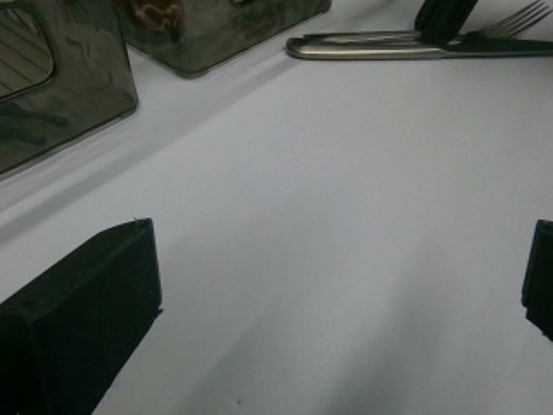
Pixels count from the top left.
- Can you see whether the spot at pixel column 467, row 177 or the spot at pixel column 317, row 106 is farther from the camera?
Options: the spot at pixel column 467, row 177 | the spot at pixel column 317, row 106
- the spot at pixel column 317, row 106
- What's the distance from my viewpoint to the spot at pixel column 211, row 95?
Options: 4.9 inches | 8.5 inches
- 8.5 inches
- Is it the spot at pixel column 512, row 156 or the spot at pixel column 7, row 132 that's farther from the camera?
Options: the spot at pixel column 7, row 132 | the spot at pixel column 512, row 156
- the spot at pixel column 512, row 156
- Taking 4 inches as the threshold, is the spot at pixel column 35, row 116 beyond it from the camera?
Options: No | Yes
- Yes
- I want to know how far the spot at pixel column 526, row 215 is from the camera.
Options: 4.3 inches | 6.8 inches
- 6.8 inches
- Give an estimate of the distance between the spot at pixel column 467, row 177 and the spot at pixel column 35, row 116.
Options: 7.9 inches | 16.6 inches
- 7.9 inches
